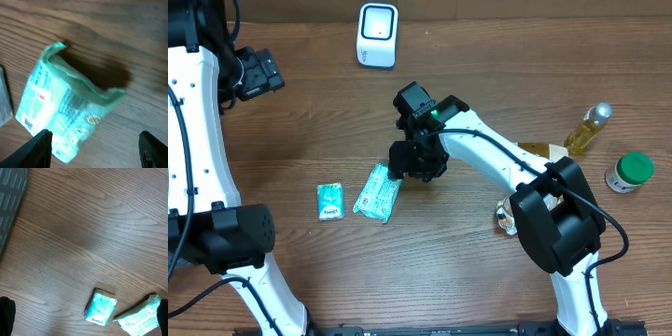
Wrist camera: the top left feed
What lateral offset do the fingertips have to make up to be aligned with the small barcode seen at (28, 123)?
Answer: Left by 6.9 cm
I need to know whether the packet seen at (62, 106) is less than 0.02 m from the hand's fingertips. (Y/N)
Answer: N
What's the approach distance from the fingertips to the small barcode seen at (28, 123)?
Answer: 4.8 cm
